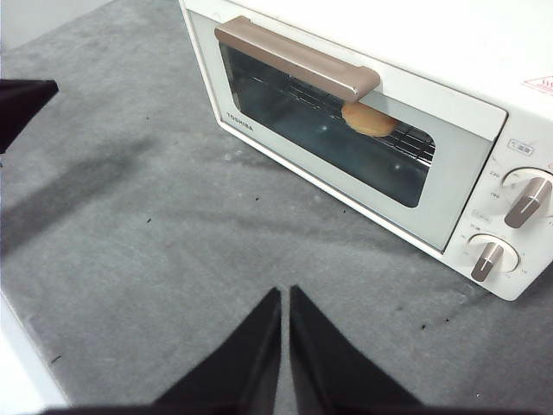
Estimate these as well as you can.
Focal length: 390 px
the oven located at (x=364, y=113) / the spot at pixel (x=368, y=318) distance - 18.1 cm
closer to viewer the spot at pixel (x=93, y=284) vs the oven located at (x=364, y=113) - the oven located at (x=364, y=113)
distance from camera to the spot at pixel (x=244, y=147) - 49.3 cm
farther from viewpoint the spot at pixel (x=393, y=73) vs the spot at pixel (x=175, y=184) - the spot at pixel (x=175, y=184)
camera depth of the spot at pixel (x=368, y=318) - 35.3 cm
